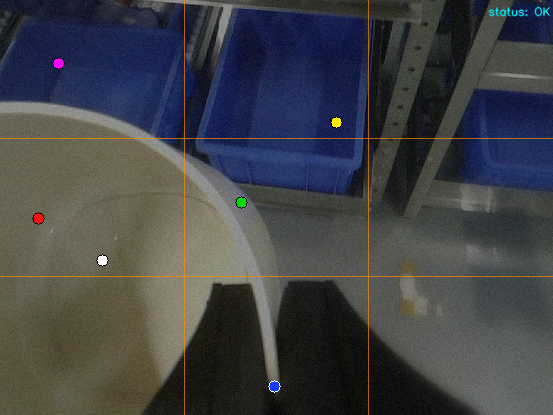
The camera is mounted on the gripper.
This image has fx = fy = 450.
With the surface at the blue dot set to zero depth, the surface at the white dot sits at 93 millimetres.
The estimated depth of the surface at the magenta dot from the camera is 1357 millimetres.
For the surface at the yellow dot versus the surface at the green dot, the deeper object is the surface at the yellow dot.
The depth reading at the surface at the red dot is 157 millimetres.
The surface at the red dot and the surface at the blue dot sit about 115 millimetres from each other.
